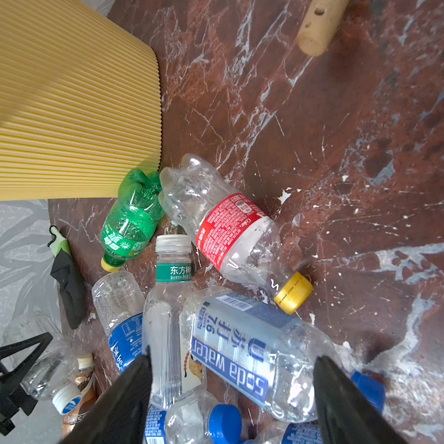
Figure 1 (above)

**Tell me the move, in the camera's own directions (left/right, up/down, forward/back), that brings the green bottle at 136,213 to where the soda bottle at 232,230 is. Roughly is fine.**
112 millimetres right; 16 millimetres down; 99 millimetres back

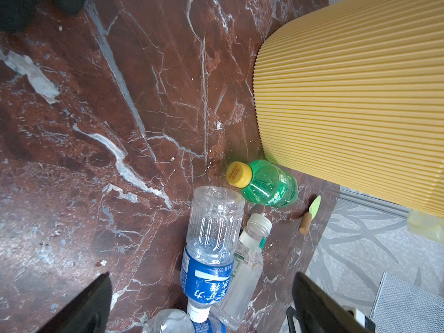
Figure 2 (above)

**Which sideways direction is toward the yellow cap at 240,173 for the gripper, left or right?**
right

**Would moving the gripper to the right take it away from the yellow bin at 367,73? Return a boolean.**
false

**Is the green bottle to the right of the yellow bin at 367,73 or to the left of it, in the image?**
left

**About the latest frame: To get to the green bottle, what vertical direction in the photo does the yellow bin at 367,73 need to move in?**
down

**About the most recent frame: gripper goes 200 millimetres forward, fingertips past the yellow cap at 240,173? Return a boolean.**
true

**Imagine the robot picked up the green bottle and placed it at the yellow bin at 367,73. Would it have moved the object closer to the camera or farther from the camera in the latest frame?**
closer

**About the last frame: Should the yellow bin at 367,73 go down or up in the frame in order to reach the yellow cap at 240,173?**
down

